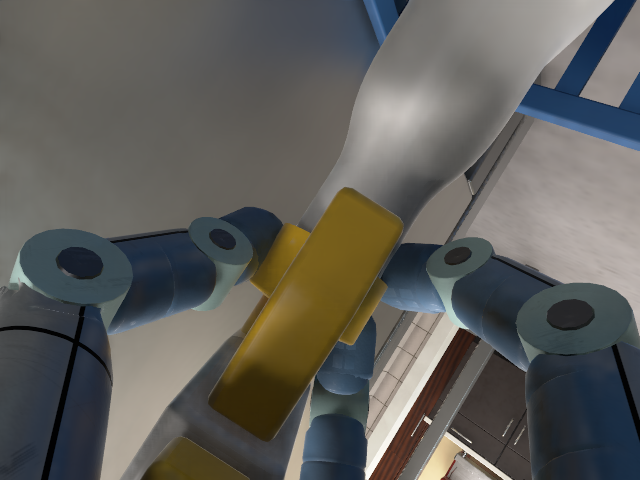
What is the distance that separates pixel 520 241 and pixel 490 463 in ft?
10.541

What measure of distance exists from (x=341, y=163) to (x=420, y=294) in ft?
0.130

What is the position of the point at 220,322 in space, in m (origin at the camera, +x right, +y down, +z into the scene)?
(-0.061, 0.050, 0.274)

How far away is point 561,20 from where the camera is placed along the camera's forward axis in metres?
0.103

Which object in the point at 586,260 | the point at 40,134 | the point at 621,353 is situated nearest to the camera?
the point at 621,353

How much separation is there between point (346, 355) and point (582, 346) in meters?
0.069

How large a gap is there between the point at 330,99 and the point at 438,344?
2.764 m

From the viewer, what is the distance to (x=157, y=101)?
182 millimetres

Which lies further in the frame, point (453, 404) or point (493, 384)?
point (493, 384)

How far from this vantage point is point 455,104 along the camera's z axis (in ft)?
0.353

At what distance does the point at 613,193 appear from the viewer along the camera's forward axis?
0.669 meters

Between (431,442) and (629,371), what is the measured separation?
1.287 metres

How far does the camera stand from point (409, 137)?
0.111m

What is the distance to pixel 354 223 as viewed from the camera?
0.079 m

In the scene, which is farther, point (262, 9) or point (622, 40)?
point (622, 40)

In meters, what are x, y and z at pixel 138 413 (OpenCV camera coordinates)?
(-0.102, 0.098, 0.254)

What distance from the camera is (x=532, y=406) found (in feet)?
0.225

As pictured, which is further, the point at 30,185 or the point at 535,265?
the point at 535,265

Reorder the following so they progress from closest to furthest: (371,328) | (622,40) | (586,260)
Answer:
(371,328) < (622,40) < (586,260)

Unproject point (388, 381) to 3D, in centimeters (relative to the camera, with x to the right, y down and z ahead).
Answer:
(43.9, 90.7, 289.1)

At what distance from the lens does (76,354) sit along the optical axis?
6.3cm

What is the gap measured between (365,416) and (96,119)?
0.140m

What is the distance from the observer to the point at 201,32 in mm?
184
